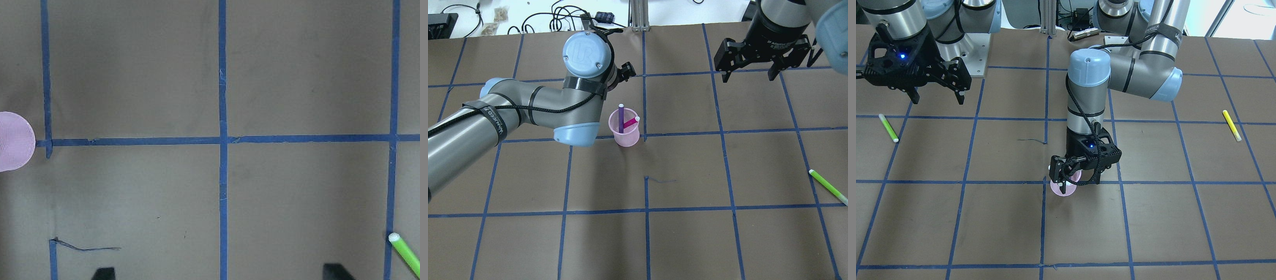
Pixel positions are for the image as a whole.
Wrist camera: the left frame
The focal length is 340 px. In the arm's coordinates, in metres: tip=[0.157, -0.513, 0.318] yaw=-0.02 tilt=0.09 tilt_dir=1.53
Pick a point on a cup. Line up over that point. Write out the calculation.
Cup: pixel (0, 148)
Going straight down, the gripper lands at: (201, 188)
Error right in the picture ≈ -0.218 m
Error up in the picture ≈ 0.064 m
Picture right, in the arm's axes = (cos(yaw), sin(yaw)) = (cos(-0.02), sin(-0.02)) = (1.000, -0.020)
Picture up, in the arm's axes = (-sin(yaw), cos(yaw)) = (0.020, 1.000)
Move = error right · picture right + error up · picture up = -0.218 · (1.000, -0.020) + 0.064 · (0.020, 1.000) = (-0.217, 0.068) m
Goal = tip + move = (0.157, -0.513) + (-0.217, 0.068) = (-0.060, -0.445) m
Length of the move = √((-0.217)² + 0.068²) = 0.227 m
Lined up before moving (within 0.02 m)? 0.227 ≥ 0.02, so no
